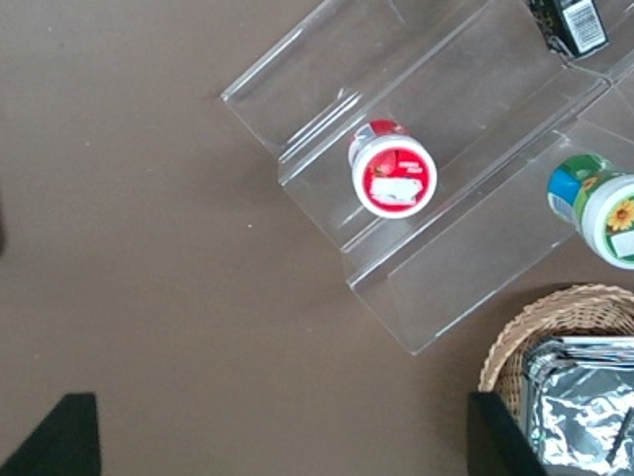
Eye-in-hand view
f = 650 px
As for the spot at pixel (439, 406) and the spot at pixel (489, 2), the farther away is the spot at pixel (439, 406).
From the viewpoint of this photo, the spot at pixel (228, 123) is 57.2 centimeters away.
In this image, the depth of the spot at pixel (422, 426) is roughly 68.9 centimeters.
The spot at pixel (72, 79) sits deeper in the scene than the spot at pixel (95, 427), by 41.2 centimeters.
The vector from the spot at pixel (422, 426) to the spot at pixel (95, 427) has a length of 58.6 centimeters.
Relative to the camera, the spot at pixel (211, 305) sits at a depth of 63.5 centimeters.
